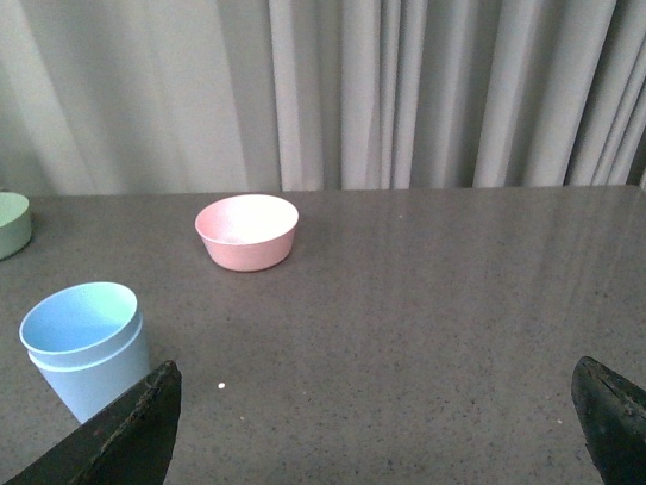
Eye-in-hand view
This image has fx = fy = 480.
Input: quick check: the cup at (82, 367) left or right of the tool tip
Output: left
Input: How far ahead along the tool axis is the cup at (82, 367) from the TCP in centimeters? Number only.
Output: 16
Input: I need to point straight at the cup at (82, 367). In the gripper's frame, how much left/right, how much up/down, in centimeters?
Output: left by 18, then down by 15
